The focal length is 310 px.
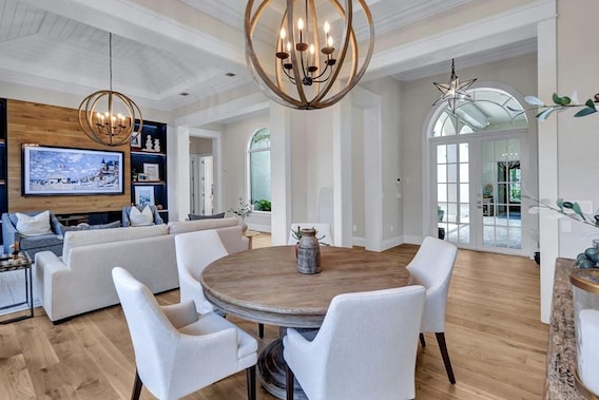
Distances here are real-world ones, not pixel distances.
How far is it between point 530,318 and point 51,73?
7.47 meters

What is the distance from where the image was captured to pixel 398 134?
20.3 feet

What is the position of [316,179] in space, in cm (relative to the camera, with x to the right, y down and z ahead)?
(26, -30, 467)

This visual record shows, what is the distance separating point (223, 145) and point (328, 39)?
757cm

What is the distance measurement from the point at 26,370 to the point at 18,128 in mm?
4725

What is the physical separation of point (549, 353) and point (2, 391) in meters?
2.81

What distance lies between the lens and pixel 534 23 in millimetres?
2639

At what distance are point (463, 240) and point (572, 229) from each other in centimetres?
343

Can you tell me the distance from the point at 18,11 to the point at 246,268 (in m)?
4.31

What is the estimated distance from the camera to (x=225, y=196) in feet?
30.6

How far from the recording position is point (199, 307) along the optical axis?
90.6 inches

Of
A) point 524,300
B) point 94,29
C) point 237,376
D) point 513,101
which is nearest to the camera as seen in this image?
point 237,376

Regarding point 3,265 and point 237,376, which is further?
point 3,265

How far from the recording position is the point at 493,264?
4.75 m

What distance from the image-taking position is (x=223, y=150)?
9.22m

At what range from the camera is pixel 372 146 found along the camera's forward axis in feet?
18.5

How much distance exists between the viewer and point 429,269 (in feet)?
7.27

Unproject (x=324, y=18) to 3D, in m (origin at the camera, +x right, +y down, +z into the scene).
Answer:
(0.28, -2.10, 3.55)

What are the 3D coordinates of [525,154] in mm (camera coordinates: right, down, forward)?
(3687, -744, 5107)

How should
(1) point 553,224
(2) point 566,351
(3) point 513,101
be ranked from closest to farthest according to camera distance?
(2) point 566,351, (1) point 553,224, (3) point 513,101

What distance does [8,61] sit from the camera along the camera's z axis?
4732mm

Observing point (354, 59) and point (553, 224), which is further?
point (553, 224)

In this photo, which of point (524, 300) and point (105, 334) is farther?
point (524, 300)
